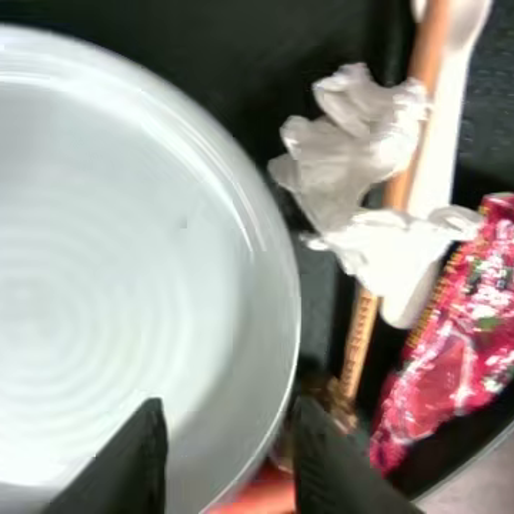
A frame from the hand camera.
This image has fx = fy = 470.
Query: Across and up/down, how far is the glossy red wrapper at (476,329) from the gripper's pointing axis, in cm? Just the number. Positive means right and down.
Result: [+10.0, +3.7]
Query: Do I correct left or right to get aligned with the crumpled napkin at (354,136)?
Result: right
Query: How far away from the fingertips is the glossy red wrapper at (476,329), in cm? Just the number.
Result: 13.8
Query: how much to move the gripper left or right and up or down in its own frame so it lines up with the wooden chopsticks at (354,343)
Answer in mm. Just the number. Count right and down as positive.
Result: [+50, +43]
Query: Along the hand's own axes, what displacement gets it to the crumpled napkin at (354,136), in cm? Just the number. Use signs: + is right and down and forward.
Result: [+3.9, -4.2, +7.9]
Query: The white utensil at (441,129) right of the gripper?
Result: Yes
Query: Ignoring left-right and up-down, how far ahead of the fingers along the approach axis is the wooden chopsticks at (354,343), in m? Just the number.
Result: 0.085
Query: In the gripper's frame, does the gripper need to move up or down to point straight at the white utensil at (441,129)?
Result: up
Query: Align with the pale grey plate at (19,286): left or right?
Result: left
